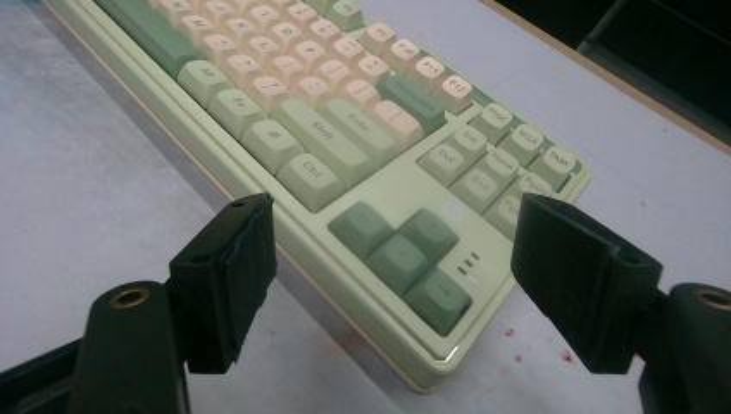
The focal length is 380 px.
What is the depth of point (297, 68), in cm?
18.5
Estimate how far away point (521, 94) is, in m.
0.306
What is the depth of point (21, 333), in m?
0.113
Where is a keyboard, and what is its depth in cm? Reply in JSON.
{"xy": [326, 116], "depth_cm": 17.3}
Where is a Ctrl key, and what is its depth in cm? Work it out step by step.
Position in the image: (307, 178)
Edges: (290, 161), (329, 200)
Size in pixels = √((329 - 290)² + (200 - 161)²) = 55 px
Real size ≈ 2.2 cm
Depth = focal length × real size / size in pixels = 380 × 2.2 / 55 = 15.2 cm
